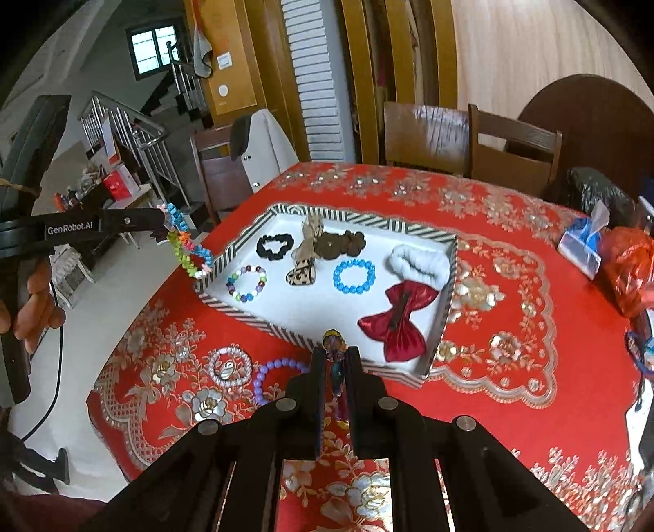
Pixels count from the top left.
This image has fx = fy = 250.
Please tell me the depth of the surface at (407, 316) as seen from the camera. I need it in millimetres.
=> Roughly 283 millimetres.
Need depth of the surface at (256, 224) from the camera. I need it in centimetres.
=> Somewhere near 42.3 centimetres.
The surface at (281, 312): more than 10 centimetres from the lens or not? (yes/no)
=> Yes.
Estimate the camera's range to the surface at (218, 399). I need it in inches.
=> About 10.1 inches.
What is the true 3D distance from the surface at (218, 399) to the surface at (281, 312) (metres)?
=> About 0.140 metres apart.
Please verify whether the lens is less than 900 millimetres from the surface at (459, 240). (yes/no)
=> Yes.
